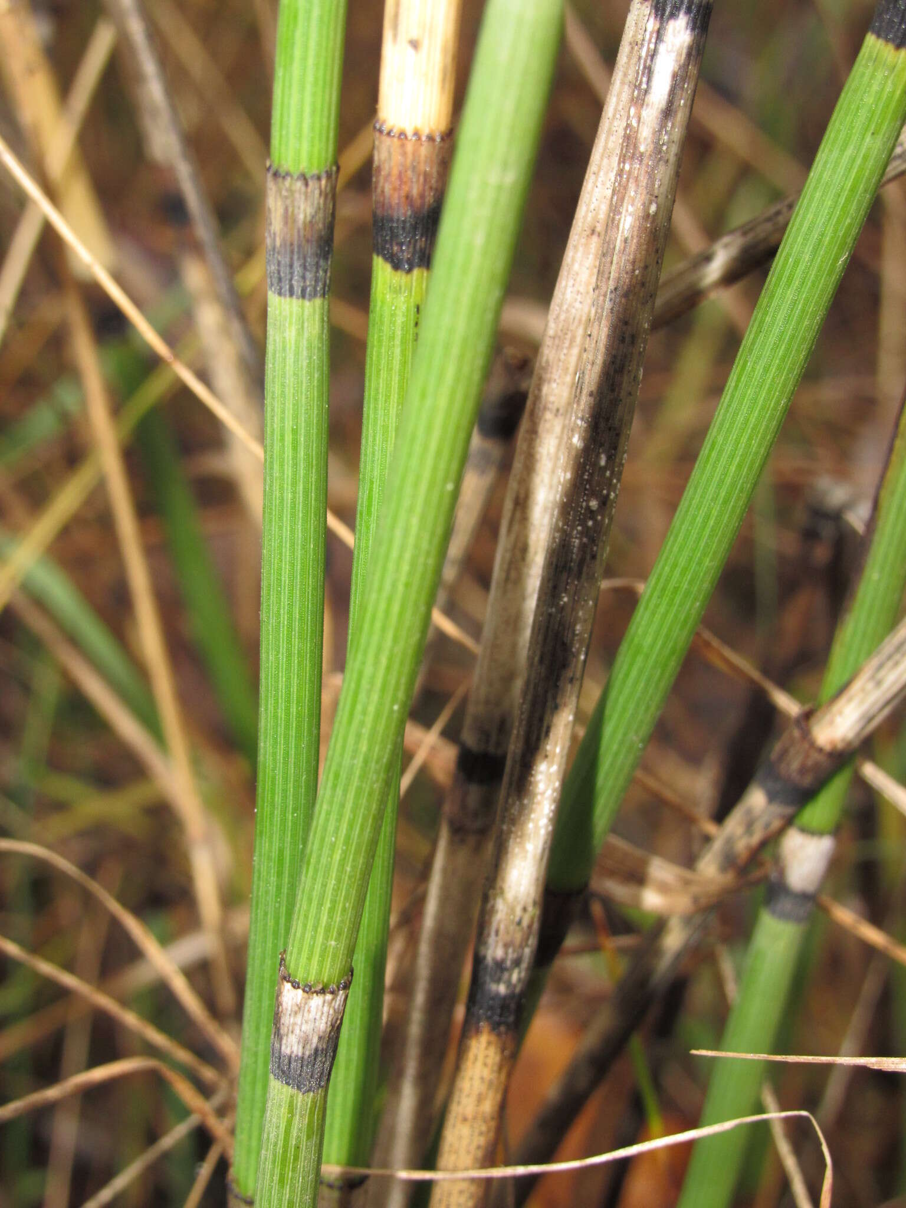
From where the camera is, is pixel (x=647, y=96) the more distant one compared to the dried brown stem at (x=155, y=642)?
no

Say the depth of the green horsetail stem at (x=200, y=583). A rough figure will do.
0.23 m

Which of these two is further from the camera: pixel (x=484, y=243), pixel (x=436, y=998)?
pixel (x=436, y=998)

How far back from the lens is pixel (x=859, y=614)? A rough figure will do.
0.14 m

Taking depth into account, what's the distance between pixel (x=859, y=614) and the green horsetail stem at (x=200, y=583)? A rough figure will do.
0.12 m

What's the 3D distance pixel (x=484, y=243) to the dried brown stem at (x=155, y=642)? A rough figure will do.
0.12 m

Straight-line distance, pixel (x=647, y=96) to pixel (x=436, y=998)? A rough figure will do.
0.08 m

